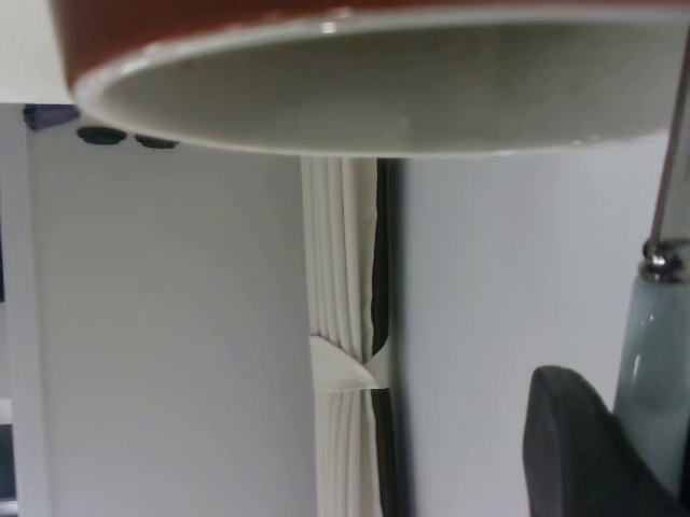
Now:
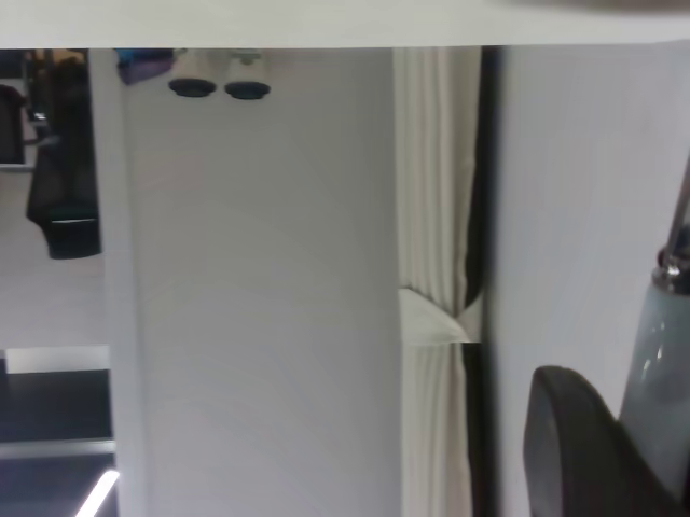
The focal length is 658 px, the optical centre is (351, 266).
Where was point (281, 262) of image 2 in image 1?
[192, 310]
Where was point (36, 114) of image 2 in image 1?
out of view
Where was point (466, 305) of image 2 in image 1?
[374, 351]
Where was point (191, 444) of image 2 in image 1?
[94, 502]
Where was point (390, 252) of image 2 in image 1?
[303, 299]
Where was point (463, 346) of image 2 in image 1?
[372, 392]
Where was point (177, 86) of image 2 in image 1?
[85, 133]
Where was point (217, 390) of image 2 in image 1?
[122, 444]
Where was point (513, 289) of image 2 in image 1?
[417, 335]
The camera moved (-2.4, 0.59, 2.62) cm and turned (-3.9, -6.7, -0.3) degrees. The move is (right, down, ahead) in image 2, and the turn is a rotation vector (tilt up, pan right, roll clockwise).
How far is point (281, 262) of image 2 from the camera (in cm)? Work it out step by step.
Same point in image 1: (192, 310)
Lens distortion: small
Corrected for the turn = (192, 310) rotated by (3.9, 6.7, 0.3) degrees = (272, 264)
Disparity in x = 272 - 281 = -9 px, too small to triangulate
Depth by eye ≈ 157.9 cm
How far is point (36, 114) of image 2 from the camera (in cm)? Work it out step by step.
Same point in image 1: out of view, so can't triangulate
Depth by eye ≈ 317.2 cm
